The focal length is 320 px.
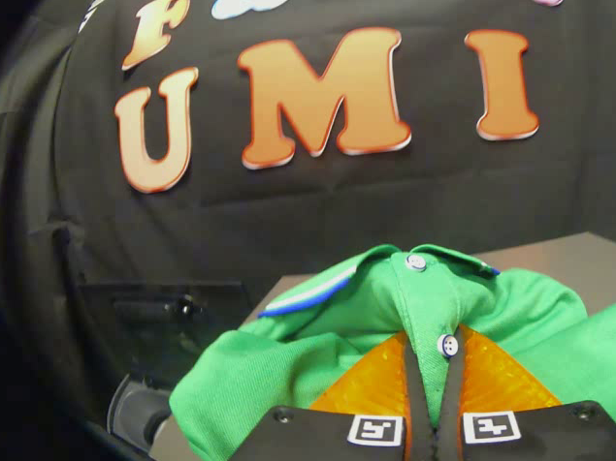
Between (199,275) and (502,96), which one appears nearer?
(502,96)

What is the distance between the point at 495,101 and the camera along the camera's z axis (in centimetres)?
59.9

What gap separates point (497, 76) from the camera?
1.916ft

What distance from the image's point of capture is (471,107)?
0.613 metres

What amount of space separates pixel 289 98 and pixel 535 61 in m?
0.645

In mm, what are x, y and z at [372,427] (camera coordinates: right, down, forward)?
(10, 60, 69)

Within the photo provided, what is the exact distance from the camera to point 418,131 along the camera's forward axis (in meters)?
0.647

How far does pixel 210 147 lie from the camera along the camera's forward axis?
741 mm

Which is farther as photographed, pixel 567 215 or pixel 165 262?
pixel 165 262

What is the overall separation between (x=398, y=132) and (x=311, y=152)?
20.1 centimetres

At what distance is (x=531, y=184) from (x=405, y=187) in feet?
1.058

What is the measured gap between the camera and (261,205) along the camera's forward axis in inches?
29.25

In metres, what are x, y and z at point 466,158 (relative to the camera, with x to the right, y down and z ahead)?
(0.352, -0.191, 0.640)

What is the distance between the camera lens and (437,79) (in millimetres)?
615

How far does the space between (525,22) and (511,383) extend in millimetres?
964

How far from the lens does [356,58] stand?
63.6 cm

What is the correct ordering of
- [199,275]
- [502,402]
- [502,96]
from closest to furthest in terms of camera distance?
[502,402]
[502,96]
[199,275]
